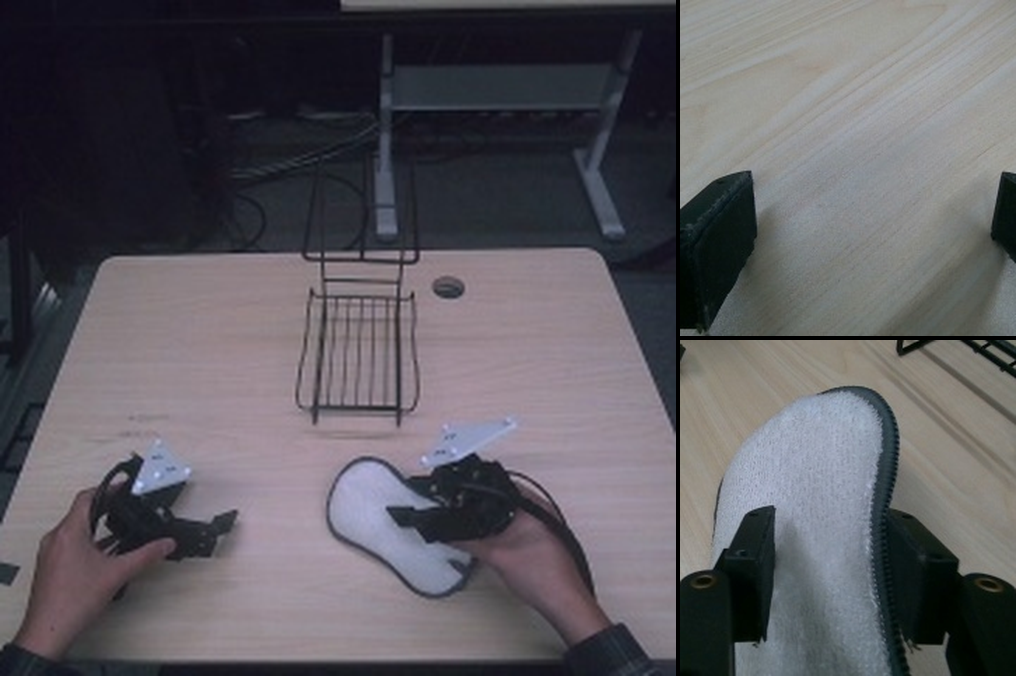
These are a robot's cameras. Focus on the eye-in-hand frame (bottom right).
How far from the camera would you say the spot at pixel <992, 529> is? Use inches. Number only. -> 6.4
What distance is the spot at pixel <969, 527> from the camera at? Use inches. Number only. -> 6.3
Measure how far the spot at pixel <992, 529> and the spot at pixel <969, 527> are from each other. Use inches. Number only. -> 0.4
Estimate the camera's range to the spot at pixel <845, 608>. Use inches. Number only. -> 3.4
please estimate depth for the spot at pixel <841, 662>
Use inches. Number only. -> 3.2
Of the spot at pixel <732, 393> and the spot at pixel <964, 505>, which sits deeper in the scene? -> spot at pixel <732, 393>
How far is the spot at pixel <902, 367> from me, looking through this camera? Use inches. Number only. -> 8.4
